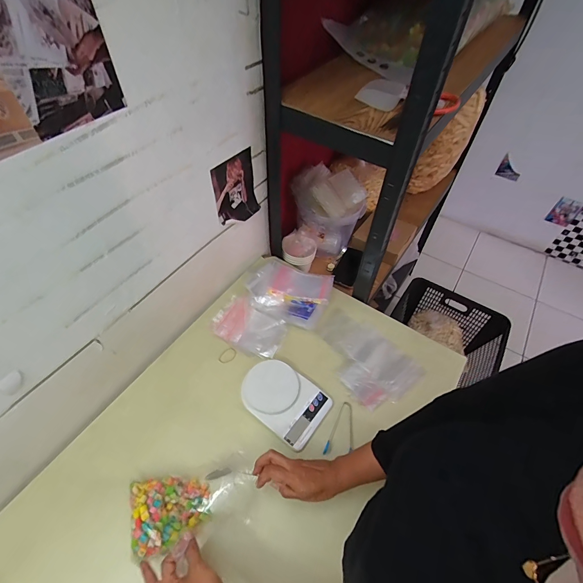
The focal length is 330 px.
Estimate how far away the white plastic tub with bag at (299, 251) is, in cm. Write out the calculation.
Opposite edges: (299, 230), (299, 270)
Real span ≈ 12.2 cm
Span in the image = 270 − 230 = 40 px
Depth = focal length × real span / span in the image = 330 × 12.2 / 40 = 100.6 cm
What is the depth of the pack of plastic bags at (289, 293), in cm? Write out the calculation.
Opposite edges: (248, 279), (326, 305)
Real span ≈ 21.4 cm
Span in the image = √((326 − 248)² + (305 − 279)²) = 82 px
Depth = focal length × real span / span in the image = 330 × 21.4 / 82 = 86.1 cm
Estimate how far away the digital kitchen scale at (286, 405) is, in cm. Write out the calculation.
Opposite edges: (249, 370), (317, 428)
Real span ≈ 18.9 cm
Span in the image = √((317 − 249)² + (428 − 370)²) = 89 px
Depth = focal length × real span / span in the image = 330 × 18.9 / 89 = 70.1 cm
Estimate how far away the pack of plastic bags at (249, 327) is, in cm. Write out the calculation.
Opposite edges: (219, 310), (279, 347)
Real span ≈ 16.7 cm
Span in the image = √((279 − 219)² + (347 − 310)²) = 70 px
Depth = focal length × real span / span in the image = 330 × 16.7 / 70 = 78.7 cm
